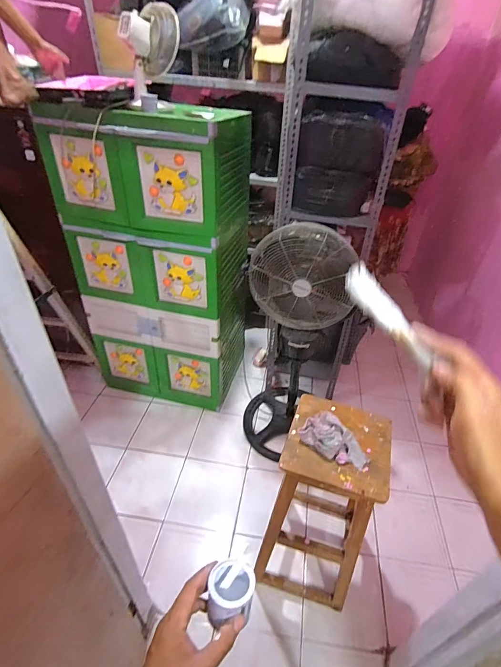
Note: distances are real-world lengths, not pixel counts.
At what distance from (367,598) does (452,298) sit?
6.193 feet

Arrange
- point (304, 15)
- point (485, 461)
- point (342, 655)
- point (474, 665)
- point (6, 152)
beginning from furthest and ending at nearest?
1. point (6, 152)
2. point (342, 655)
3. point (304, 15)
4. point (474, 665)
5. point (485, 461)

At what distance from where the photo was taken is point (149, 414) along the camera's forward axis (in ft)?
6.917

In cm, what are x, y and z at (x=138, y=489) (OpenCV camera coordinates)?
(-53.9, 75.7, 177.0)

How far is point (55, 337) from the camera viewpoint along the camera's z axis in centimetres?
201.8

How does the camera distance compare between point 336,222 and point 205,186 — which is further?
point 336,222

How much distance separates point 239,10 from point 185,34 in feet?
1.060

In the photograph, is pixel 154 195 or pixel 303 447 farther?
pixel 154 195

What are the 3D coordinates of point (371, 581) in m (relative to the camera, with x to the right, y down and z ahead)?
(0.490, 0.994, 1.399)

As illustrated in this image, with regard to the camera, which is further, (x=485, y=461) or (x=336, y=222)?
(x=336, y=222)

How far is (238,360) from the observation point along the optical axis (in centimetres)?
216.4

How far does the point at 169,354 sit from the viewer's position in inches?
77.86

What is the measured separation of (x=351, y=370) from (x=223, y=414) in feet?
2.902

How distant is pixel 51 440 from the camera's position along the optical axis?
0.598 metres

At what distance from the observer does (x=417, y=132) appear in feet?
7.611

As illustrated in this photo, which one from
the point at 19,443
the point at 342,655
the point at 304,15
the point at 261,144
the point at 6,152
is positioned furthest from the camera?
the point at 261,144

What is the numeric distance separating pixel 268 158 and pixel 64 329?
153.4 centimetres

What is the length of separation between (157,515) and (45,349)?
142.8cm

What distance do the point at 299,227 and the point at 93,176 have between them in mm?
839

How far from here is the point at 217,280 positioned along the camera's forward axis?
5.023ft

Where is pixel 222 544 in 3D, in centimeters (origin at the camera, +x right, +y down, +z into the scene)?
(-11.8, 95.8, 163.5)

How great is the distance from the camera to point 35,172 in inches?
63.59

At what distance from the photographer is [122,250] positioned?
160.2 cm
